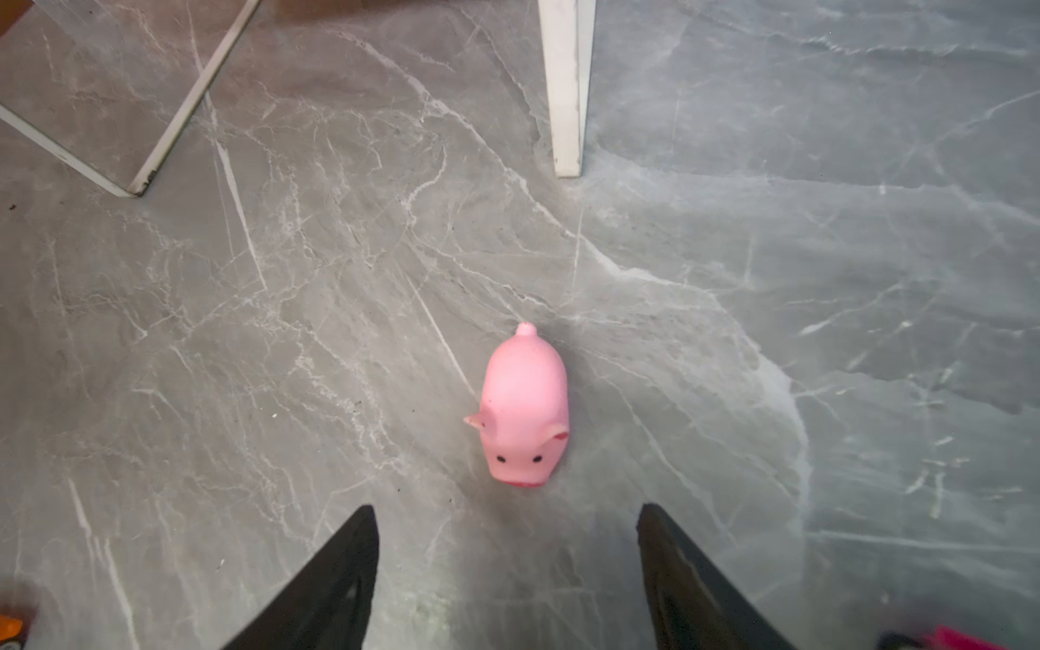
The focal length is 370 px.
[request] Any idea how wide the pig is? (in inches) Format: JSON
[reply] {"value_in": 1.2}
